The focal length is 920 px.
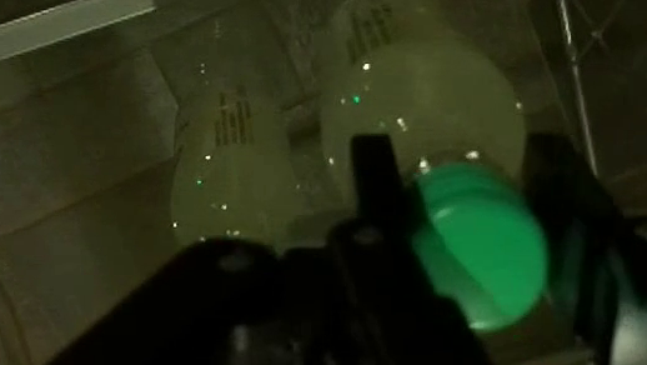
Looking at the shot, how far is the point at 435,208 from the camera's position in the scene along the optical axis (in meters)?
0.149

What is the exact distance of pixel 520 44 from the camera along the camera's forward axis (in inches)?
47.62

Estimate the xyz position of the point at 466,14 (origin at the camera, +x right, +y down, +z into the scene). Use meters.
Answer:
(0.186, -0.220, 1.183)

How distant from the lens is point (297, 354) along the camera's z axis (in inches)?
4.81

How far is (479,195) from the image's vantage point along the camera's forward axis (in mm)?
150

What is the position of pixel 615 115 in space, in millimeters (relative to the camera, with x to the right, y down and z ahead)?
(400, -94, 1268)

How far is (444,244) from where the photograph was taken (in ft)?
0.486

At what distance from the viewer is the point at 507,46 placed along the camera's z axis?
3.967ft

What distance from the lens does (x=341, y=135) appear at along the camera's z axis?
187 mm

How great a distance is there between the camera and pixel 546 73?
123.1 centimetres

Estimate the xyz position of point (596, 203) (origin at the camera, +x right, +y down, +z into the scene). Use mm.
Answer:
(41, 3, 140)

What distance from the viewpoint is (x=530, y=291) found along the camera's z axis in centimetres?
15.0
